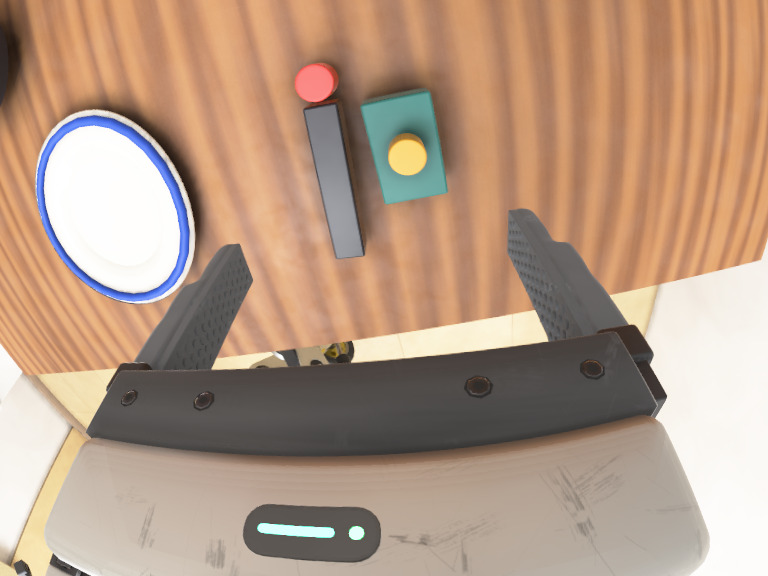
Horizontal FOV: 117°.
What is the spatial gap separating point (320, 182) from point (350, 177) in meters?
0.023

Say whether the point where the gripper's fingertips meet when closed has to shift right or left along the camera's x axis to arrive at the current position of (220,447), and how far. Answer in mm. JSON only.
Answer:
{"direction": "left", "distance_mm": 23}

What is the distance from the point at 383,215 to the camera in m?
0.322

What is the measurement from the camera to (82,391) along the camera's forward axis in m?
1.853

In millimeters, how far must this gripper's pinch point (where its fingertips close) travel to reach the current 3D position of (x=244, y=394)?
97

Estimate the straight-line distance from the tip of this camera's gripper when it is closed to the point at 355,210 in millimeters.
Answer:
148

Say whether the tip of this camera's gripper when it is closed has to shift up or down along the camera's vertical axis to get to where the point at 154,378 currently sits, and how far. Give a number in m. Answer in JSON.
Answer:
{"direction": "down", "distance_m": 0.037}

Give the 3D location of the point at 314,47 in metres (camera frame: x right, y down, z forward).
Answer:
(-0.052, -0.180, 0.239)

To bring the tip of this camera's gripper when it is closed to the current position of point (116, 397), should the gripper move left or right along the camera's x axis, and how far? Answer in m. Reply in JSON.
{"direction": "left", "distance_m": 0.054}

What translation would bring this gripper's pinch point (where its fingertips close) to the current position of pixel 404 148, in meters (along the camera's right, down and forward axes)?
(0.018, -0.076, 0.087)

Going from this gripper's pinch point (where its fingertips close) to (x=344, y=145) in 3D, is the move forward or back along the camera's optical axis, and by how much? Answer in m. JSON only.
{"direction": "forward", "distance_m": 0.110}

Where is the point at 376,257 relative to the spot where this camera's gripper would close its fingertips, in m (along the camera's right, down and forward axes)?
(-0.002, -0.011, 0.195)

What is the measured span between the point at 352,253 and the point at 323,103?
125 millimetres

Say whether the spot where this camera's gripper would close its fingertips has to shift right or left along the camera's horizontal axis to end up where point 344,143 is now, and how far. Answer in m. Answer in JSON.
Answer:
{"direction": "left", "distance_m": 0.024}

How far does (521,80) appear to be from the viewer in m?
0.248

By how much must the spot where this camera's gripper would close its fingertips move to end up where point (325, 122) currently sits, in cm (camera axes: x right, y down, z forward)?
(-3.7, -10.2, 9.9)

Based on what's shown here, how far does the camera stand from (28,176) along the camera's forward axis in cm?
28.3

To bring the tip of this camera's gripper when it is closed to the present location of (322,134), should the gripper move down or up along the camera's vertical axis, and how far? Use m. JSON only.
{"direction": "up", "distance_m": 0.094}

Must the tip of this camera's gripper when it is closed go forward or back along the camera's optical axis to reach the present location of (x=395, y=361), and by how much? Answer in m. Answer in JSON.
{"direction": "back", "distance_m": 0.085}
